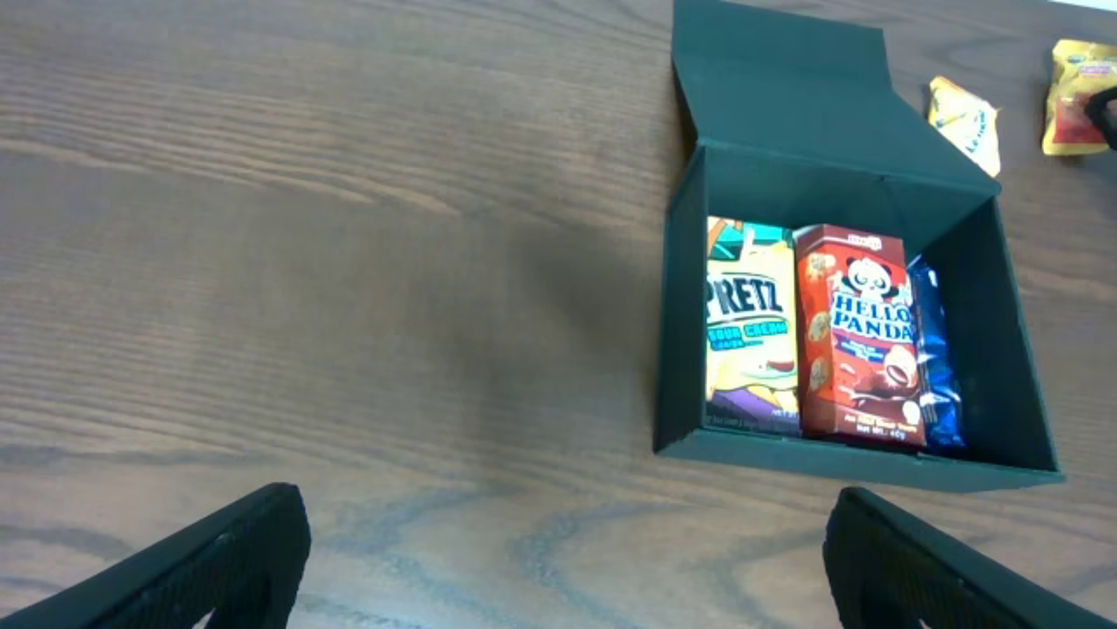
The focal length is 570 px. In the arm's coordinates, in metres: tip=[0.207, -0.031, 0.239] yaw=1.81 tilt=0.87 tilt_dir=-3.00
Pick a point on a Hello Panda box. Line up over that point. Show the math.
Hello Panda box: pixel (856, 289)
Going straight down, the gripper lands at: (509, 548)
Offset right in the picture ≈ 0.210 m
Offset up in the picture ≈ 0.153 m
Picture right, in the arm's axes = (cos(yaw), sin(yaw)) = (cos(1.81), sin(1.81)) = (-0.237, 0.972)
Picture up, in the arm's axes = (-sin(yaw), cos(yaw)) = (-0.972, -0.237)
Move = offset right * picture right + offset up * picture up = 0.210 * (-0.237, 0.972) + 0.153 * (-0.972, -0.237) = (-0.198, 0.168) m
New position = tip + move = (0.207, -0.031) + (-0.198, 0.168) = (0.009, 0.137) m
Length of the move = sqrt((-0.198)^2 + 0.168^2) = 0.260 m
Lined up already (within 0.02 m)? 0.260 >= 0.02, so no
